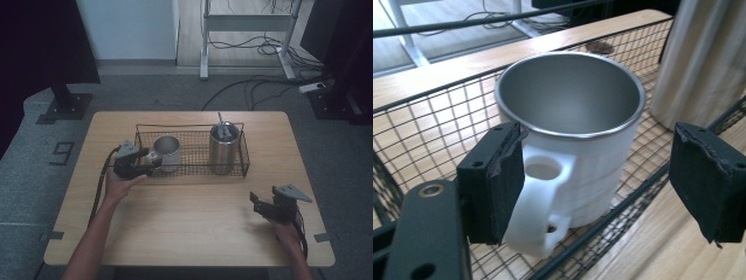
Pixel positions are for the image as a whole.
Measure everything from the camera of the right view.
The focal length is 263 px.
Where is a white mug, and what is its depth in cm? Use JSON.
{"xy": [571, 138], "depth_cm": 12.3}
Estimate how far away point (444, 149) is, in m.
0.245
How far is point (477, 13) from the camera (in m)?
1.987
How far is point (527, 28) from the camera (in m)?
1.891
